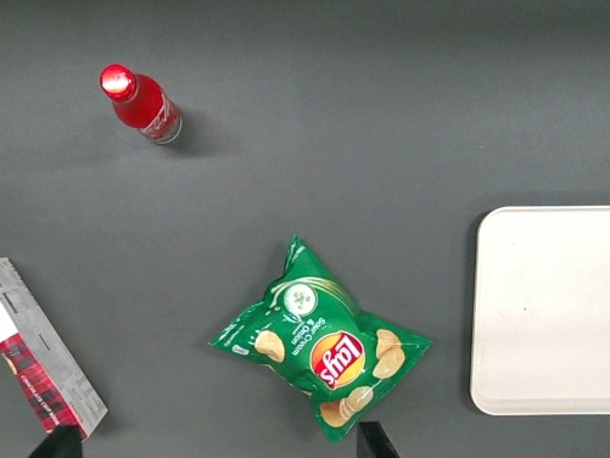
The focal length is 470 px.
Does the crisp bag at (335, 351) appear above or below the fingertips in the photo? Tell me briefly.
In the photo, the crisp bag at (335, 351) is above the fingertips.

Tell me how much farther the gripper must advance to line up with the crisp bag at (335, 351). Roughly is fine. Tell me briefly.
0.35 m in the pointing direction.

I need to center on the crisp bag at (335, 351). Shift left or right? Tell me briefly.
For the crisp bag at (335, 351), it's right.

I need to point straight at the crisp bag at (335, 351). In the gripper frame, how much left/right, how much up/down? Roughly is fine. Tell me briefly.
Go 0.11 m right and 0.09 m down.

